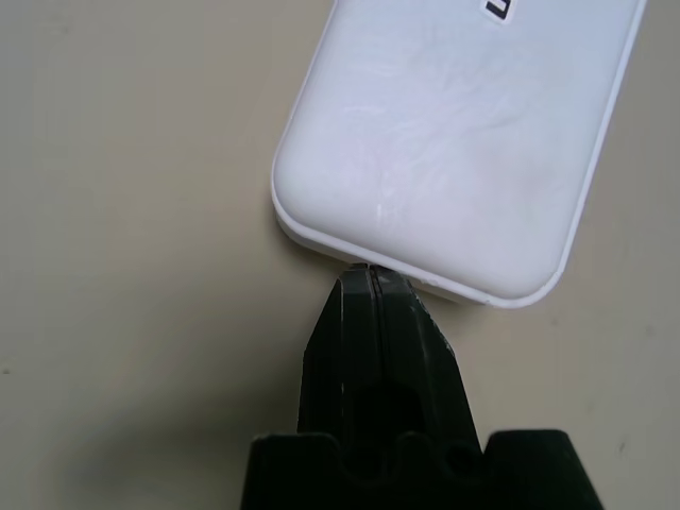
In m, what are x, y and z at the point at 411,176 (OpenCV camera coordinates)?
(0.022, -0.021, 0.116)

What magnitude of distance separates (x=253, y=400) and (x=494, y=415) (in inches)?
3.41

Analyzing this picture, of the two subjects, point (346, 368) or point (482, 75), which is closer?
point (346, 368)

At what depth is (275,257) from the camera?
0.125 m

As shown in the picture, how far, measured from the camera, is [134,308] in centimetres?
11.0

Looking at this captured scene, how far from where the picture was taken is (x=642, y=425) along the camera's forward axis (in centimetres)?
17.7

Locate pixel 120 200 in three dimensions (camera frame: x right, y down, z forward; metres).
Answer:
(-0.056, -0.014, 0.111)

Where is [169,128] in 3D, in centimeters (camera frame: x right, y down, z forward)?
(-4.6, -3.5, 11.7)

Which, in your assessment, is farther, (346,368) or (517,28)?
(517,28)

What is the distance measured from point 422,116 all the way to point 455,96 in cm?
1.2

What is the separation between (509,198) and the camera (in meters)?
0.120

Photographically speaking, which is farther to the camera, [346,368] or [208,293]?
[208,293]

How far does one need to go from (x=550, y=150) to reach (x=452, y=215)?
38 mm

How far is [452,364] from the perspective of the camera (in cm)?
8.3

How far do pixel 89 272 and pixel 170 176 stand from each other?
33 mm

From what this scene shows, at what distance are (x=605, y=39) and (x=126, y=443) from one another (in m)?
0.183

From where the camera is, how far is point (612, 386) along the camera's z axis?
0.172 meters

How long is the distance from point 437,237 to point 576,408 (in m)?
0.106

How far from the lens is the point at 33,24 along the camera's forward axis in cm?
10.6

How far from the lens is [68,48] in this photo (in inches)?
4.29

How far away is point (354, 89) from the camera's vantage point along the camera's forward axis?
0.117 m
